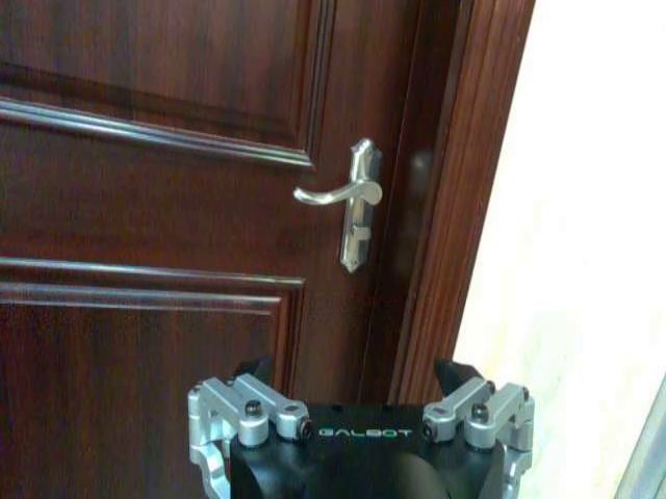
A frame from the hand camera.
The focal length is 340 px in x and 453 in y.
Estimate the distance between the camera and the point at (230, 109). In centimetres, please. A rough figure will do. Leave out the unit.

44

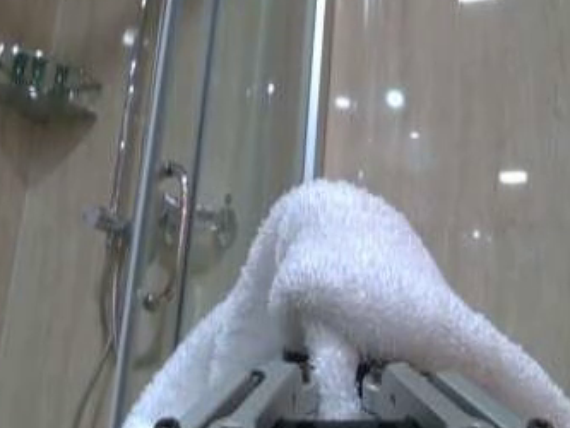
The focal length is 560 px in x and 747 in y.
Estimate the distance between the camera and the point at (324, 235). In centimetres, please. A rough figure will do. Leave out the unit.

20

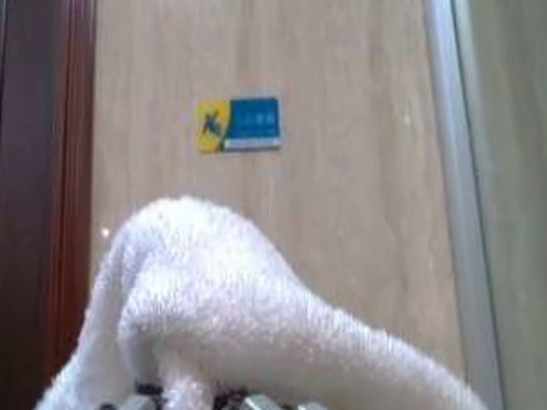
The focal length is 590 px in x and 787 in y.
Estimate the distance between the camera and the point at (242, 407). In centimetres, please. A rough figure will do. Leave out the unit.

17

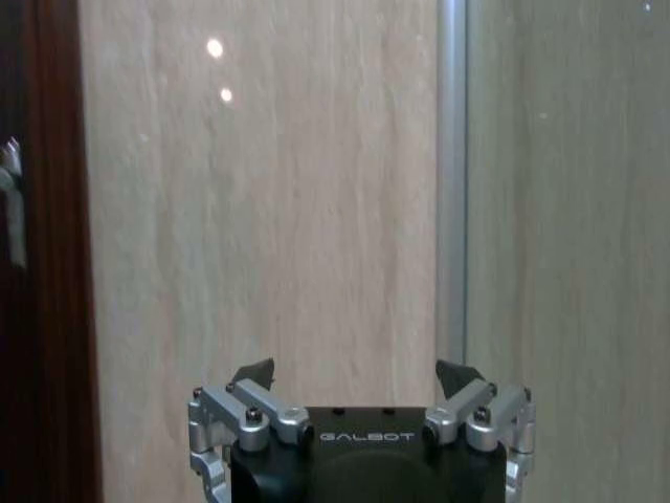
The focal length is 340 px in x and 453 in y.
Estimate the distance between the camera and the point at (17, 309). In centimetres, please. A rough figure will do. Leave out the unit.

43

